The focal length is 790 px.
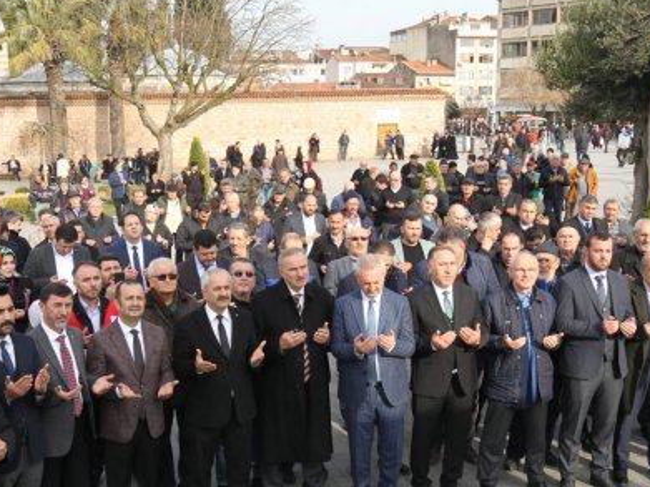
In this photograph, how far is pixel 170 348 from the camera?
5.39 metres

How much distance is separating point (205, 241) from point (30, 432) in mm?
3012

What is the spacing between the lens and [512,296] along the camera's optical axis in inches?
229

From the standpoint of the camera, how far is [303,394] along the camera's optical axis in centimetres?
570

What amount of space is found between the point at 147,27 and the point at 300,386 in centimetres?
2273

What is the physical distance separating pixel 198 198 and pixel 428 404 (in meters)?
12.9

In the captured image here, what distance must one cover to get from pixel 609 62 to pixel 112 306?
1007 cm

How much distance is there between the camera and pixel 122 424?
5.07m

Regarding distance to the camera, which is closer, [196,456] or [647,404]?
[196,456]

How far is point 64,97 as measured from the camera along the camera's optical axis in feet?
99.7

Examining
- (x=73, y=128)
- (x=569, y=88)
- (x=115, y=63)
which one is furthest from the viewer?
(x=73, y=128)

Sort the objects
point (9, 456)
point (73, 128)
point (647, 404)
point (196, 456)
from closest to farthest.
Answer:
point (9, 456) < point (196, 456) < point (647, 404) < point (73, 128)

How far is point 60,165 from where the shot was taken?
2638cm

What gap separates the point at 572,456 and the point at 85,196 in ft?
40.7

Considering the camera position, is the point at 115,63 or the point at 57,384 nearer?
the point at 57,384

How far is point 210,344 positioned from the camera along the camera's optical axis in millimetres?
5239

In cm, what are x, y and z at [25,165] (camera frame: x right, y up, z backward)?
(-1277, 334, -3288)

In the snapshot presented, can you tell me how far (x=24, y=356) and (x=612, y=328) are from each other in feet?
13.1

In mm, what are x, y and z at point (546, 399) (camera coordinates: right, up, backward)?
(1600, -1135, -5867)

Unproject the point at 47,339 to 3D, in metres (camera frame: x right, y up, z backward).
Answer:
(-1.73, -0.60, -4.81)

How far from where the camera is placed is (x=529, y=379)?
5.83 m

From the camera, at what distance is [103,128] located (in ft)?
110

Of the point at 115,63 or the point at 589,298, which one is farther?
the point at 115,63
